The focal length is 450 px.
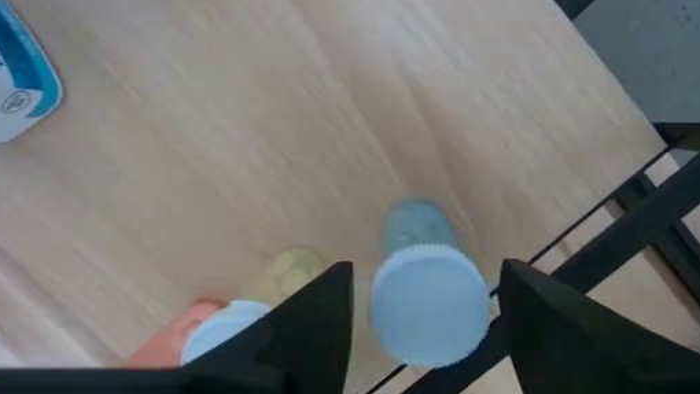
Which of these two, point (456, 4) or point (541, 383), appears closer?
point (541, 383)

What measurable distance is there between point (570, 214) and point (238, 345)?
4.80 inches

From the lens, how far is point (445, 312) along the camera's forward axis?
90 mm

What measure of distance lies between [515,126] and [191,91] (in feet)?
0.351

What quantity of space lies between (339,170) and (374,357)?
0.070 meters

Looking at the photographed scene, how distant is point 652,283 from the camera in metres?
0.294

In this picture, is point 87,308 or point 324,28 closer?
point 324,28

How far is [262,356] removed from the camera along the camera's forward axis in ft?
0.206

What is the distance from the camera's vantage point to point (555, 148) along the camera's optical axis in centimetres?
14.2

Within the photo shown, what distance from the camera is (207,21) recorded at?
146 mm

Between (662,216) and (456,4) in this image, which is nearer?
(662,216)

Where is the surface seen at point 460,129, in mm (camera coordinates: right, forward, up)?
(37, 144, 22)

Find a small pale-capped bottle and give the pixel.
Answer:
(427, 297)

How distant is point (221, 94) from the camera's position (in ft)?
0.490

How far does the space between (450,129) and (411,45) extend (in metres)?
0.030

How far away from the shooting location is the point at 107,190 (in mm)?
159

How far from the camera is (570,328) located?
0.069 meters

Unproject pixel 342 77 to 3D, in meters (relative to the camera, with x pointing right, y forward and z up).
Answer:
(-0.002, 0.145, 0.039)
